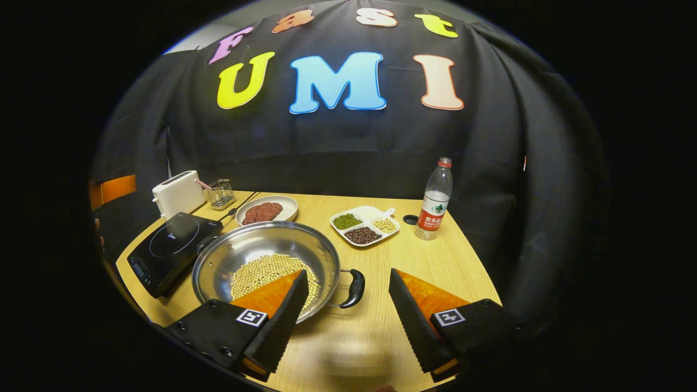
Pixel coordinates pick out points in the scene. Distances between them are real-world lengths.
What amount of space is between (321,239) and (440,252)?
0.921 ft

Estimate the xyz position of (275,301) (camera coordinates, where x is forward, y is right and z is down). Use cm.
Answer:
(8.6, -4.7, 7.3)

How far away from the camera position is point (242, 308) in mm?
65

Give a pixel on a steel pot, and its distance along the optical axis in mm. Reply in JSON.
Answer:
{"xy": [256, 253], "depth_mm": 333}

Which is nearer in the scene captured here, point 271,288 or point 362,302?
point 271,288

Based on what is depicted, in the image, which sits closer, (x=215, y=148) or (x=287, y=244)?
(x=287, y=244)

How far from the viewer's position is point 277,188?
0.73 metres

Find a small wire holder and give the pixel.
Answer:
(220,193)

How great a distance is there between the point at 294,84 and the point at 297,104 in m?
0.10

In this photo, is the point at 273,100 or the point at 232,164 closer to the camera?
the point at 273,100

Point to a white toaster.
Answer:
(177,193)

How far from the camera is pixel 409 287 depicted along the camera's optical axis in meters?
0.11

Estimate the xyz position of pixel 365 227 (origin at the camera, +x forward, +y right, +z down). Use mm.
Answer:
(454, 40, 83)

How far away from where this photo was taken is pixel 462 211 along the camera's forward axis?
64.0cm

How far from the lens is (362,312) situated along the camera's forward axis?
233 millimetres

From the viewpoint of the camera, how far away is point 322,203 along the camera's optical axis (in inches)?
24.61

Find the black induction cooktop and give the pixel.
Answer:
[171, 247]

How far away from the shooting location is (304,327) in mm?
198

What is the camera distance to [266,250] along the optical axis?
1.141 ft

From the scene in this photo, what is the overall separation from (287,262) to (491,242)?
92.7 centimetres

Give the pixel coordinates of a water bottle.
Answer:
(433, 201)

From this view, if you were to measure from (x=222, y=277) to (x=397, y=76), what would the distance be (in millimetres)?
835
